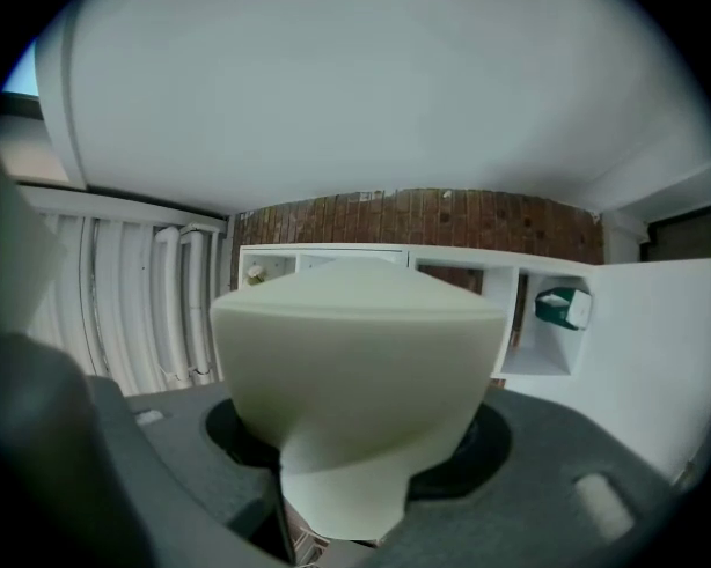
1. Can you tell me whether the board near x=356, y=366 or the spot at pixel x=467, y=242 is closer to the camera? Answer in a sentence.
Comparing the board near x=356, y=366 and the spot at pixel x=467, y=242, the smaller distance from the camera belongs to the board near x=356, y=366.
2. Is it the spot at pixel x=385, y=156 or the spot at pixel x=513, y=268 that's farther from the camera? Answer in a sentence.
Comparing how far the spot at pixel x=385, y=156 and the spot at pixel x=513, y=268 are from the camera, the farther is the spot at pixel x=385, y=156.
3. Does the camera see the spot at pixel x=478, y=145 from a shorter distance than the spot at pixel x=352, y=408? Answer yes or no.
no
4. The spot at pixel x=361, y=209 vs the spot at pixel x=424, y=410: is the first one nearer the camera? Answer yes or no.
no
